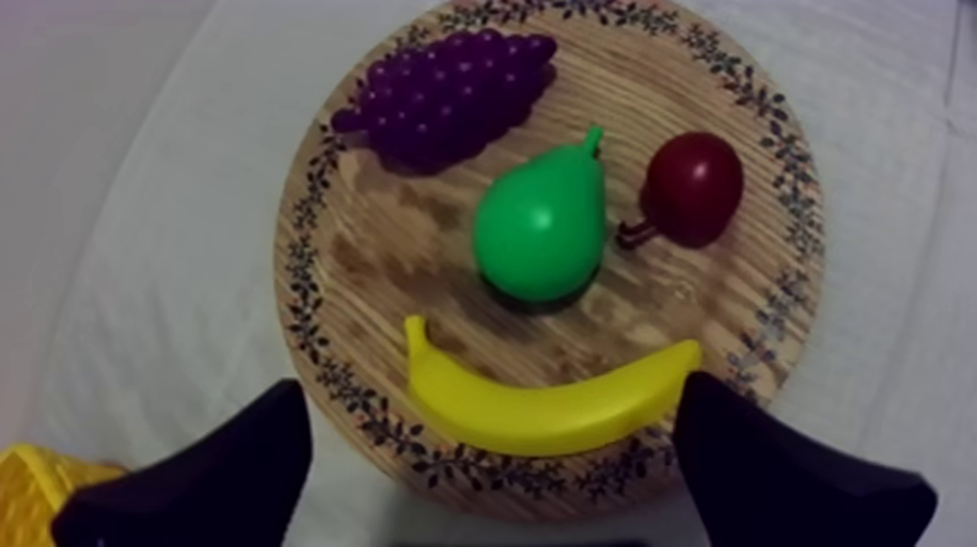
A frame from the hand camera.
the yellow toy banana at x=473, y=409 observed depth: 263 millimetres
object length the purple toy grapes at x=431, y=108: 119 millimetres
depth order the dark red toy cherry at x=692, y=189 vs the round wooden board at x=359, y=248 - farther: the round wooden board
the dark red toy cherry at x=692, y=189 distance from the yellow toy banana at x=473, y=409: 149 millimetres
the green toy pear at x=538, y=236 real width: 62 millimetres
